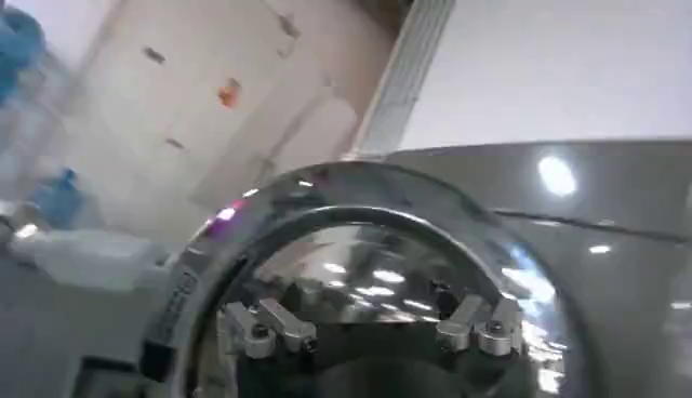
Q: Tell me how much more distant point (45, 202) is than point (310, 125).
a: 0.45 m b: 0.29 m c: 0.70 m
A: c
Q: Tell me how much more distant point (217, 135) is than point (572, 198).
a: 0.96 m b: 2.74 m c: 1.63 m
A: b
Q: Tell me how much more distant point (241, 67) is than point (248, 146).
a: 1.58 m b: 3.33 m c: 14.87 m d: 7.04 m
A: a
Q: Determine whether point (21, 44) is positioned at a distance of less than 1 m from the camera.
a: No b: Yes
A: a
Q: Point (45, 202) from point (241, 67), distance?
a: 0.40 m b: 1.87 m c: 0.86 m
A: b
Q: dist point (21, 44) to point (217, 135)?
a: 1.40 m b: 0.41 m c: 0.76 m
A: a
